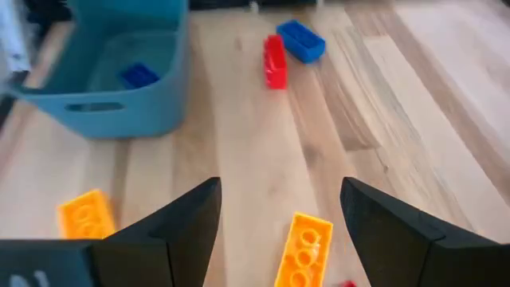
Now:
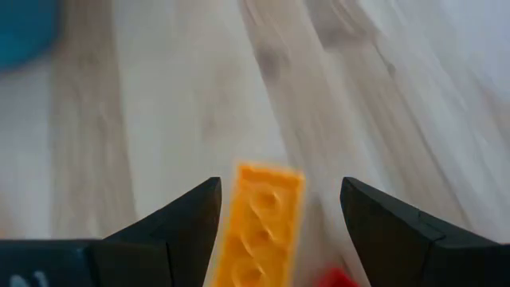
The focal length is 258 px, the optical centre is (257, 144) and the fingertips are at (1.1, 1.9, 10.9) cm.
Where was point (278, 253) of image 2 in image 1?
[316, 267]
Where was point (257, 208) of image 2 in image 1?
[304, 241]
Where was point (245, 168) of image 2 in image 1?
[297, 216]
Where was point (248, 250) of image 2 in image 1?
[299, 264]
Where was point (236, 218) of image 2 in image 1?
[292, 245]
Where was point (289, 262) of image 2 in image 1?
[322, 274]
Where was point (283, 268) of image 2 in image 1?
[318, 276]
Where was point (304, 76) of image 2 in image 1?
[332, 166]
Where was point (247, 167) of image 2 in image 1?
[299, 215]
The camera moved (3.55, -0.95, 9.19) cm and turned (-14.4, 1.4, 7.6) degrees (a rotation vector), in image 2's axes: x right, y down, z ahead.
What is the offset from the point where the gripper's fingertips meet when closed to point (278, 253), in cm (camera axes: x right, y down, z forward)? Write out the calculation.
Same point in image 1: (316, 267)
Lens distortion: small
Corrected for the turn = (316, 267) rotated by (14.4, -1.4, -7.6) degrees = (315, 187)
Disparity in y = 187 - 253 = -66 px
Pixels from centre = 187 - 144 = 43 px
Depth = (focal length · move down - pixels from centre · move ahead) / disparity = (258 · (-0.95) - 43 · 9.19) / (-66) = (-245.1 - 395.17) / (-66) = -640.27 / (-66) = 9.7 cm
Right of the camera = (x - centre x) · depth / focal length = (278 - 257) · 9.7 / 258 = 0.8 cm
Down from the camera = (y - centre y) · depth / focal length = (253 - 144) · 9.7 / 258 = 4.1 cm
From the fingertips = (right, down, depth) - fingertips = (0.8, 4.1, 9.7) - (1.1, 1.9, 10.9) = (-0.3, 2.2, -1.2) cm
If I closed now, would that point be between the fingertips? maybe
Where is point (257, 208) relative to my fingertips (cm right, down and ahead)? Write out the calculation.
Same point in image 1: (304, 241)
Lens distortion: small
Corrected for the turn = (304, 241) rotated by (14.4, -1.4, -7.6) degrees = (303, 166)
Disparity in x = 303 - 257 = 46 px
Pixels from centre = 303 - 257 = 46 px
Depth = (focal length · move right - pixels from centre · move ahead) / disparity = (258 · 3.55 - 46 · 9.19) / 46 = (915.9 - 422.74) / 46 = 493.16 / 46 = 10.7 cm
Right of the camera = (x - centre x) · depth / focal length = (257 - 257) · 10.7 / 258 = 0.0 cm
Down from the camera = (y - centre y) · depth / focal length = (208 - 144) · 10.7 / 258 = 2.7 cm
From the fingertips = (right, down, depth) - fingertips = (0.0, 2.7, 10.7) - (1.1, 1.9, 10.9) = (-1.1, 0.8, -0.2) cm
If I closed now, would that point be between the fingertips? yes
